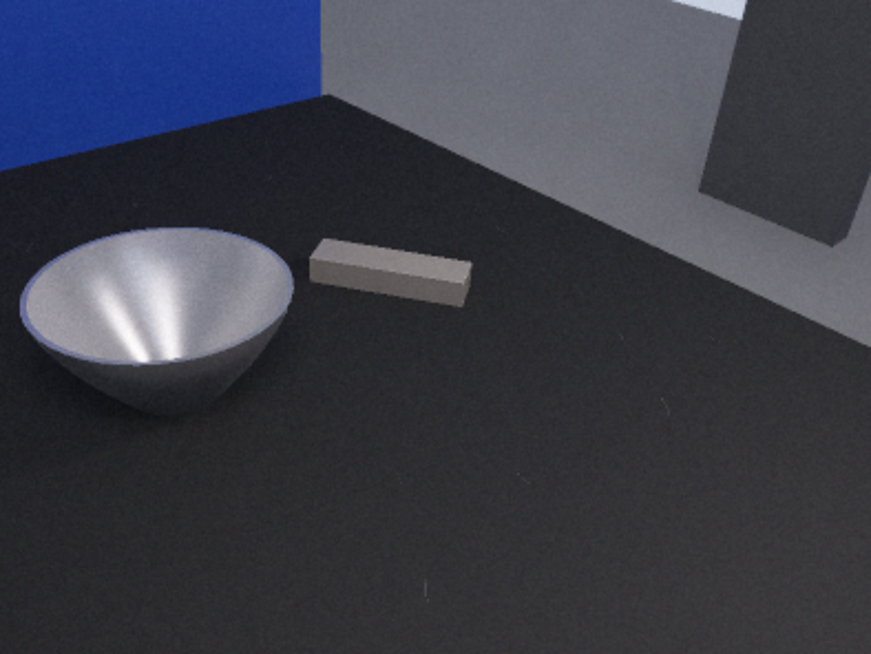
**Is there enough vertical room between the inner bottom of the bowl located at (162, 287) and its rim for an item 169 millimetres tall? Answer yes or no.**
No

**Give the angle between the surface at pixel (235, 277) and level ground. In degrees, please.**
61

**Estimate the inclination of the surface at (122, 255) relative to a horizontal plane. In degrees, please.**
67

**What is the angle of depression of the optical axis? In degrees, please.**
35

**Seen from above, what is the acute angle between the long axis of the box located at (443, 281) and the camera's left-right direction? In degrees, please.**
13

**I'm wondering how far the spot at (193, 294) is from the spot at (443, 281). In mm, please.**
235

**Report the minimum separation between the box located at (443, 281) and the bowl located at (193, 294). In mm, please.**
119

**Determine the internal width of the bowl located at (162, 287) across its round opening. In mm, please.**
189

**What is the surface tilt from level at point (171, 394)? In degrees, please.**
57

